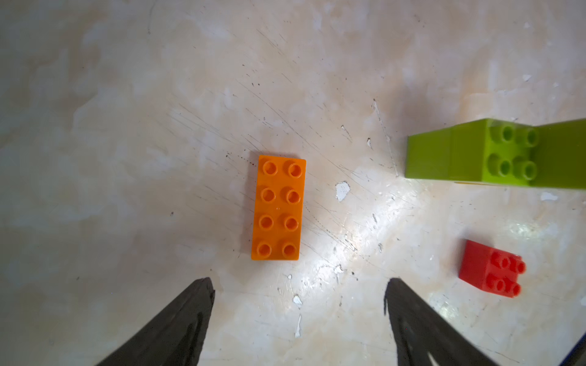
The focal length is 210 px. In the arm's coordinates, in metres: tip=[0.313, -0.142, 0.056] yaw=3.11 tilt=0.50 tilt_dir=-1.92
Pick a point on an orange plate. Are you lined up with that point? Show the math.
Orange plate: pixel (281, 172)
Going straight down, the gripper lands at: (285, 259)
Offset right in the image: about -0.002 m
Offset up in the image: about 0.052 m
Image right, in the arm's axes = (cos(yaw), sin(yaw)) = (cos(3.11), sin(3.11)) = (-1.000, 0.032)
Image up, in the arm's axes = (-sin(yaw), cos(yaw)) = (-0.032, -1.000)
Move = offset right * image right + offset up * image up = -0.002 * (-1.000, 0.032) + 0.052 * (-0.032, -1.000) = (0.000, -0.052) m
New position = tip + move = (0.313, -0.142) + (0.000, -0.052) = (0.313, -0.194) m
Length of the move = sqrt(0.000^2 + (-0.052)^2) = 0.052 m
Lined up (within 0.02 m)? 0.052 >= 0.02, so no
